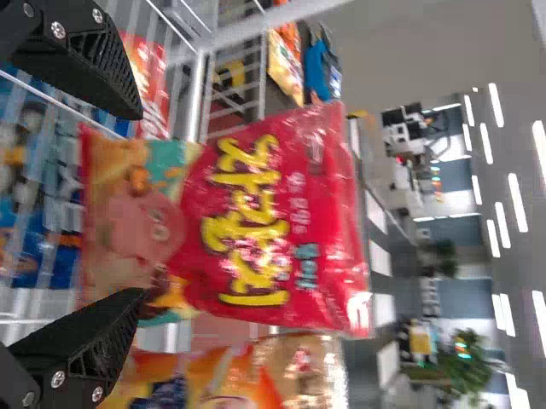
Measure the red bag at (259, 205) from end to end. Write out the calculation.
Actual size ~ 14.0 cm
Edge pixels: (249, 126), (275, 325)
Size in pixels = sqrt((275 - 249)**2 + (325 - 126)**2) = 201 px
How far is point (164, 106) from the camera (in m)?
0.379
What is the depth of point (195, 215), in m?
0.217
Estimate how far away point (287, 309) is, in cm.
21.6
